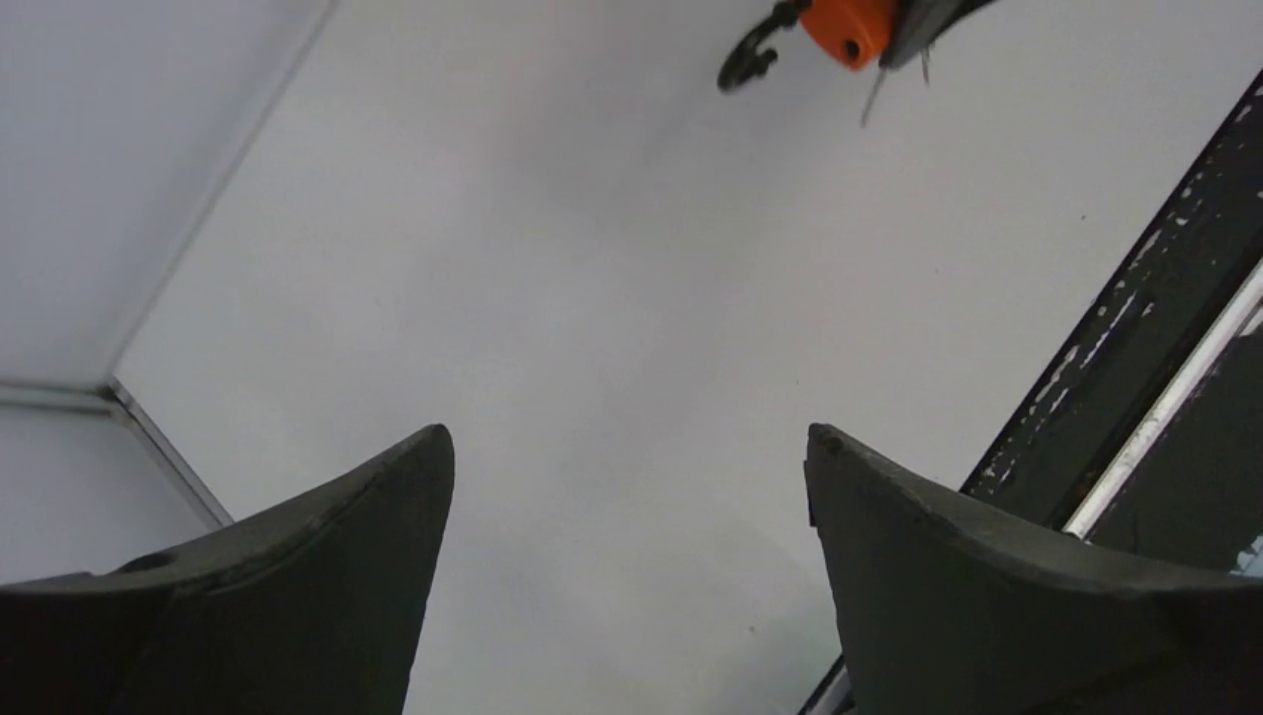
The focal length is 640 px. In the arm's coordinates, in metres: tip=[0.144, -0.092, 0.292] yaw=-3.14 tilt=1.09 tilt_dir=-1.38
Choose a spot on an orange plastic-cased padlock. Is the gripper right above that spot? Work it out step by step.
Orange plastic-cased padlock: pixel (857, 36)
Going straight down, the gripper lands at: (784, 459)
Offset right in the image ≈ 0.058 m
Offset up in the image ≈ 0.150 m
Image right, in the arm's axes = (cos(yaw), sin(yaw)) = (cos(-3.14), sin(-3.14)) = (-1.000, -0.002)
Image up, in the arm's axes = (-sin(yaw), cos(yaw)) = (0.002, -1.000)
Move = offset right × image right + offset up × image up = 0.058 × (-1.000, -0.002) + 0.150 × (0.002, -1.000) = (-0.058, -0.150) m
New position = tip + move = (0.144, -0.092) + (-0.058, -0.150) = (0.086, -0.242) m
Length of the move = √((-0.058)² + (-0.150)²) = 0.161 m
Lined up (within 0.02 m)? 0.161 ≥ 0.02, so no
